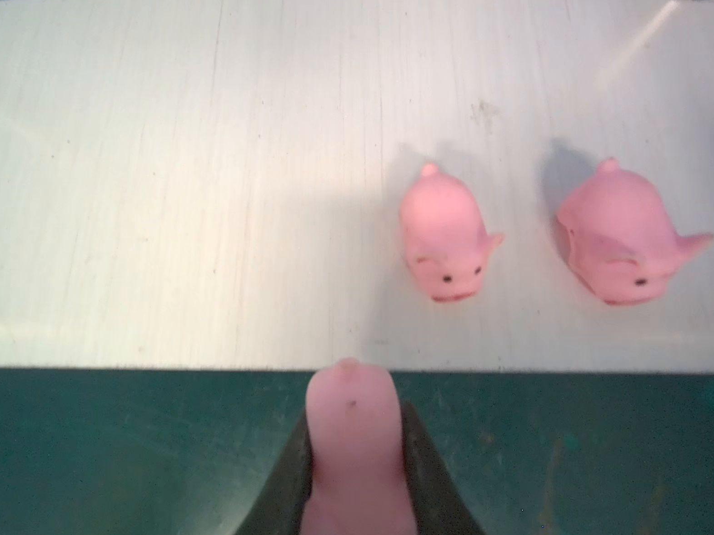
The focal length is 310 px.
For this image, determine the depth of the pink pig at (352, 468). Answer: About 79 millimetres.
Can you tell me whether the point at (591, 270) or the point at (228, 439) is closer to the camera? Answer: The point at (591, 270).
For the point at (703, 482) and the point at (641, 285), how much farther from the camera is the first? Answer: About 60 millimetres.
What is the distance between the camera and the point at (148, 82)? Answer: About 155 millimetres.
What's the depth to the point at (677, 274)? Answer: About 129 millimetres.
i need the depth for the point at (577, 139) Answer: About 140 millimetres.
What is the Euclidean distance between the point at (703, 482) and the point at (641, 285)? Answer: About 143 millimetres.
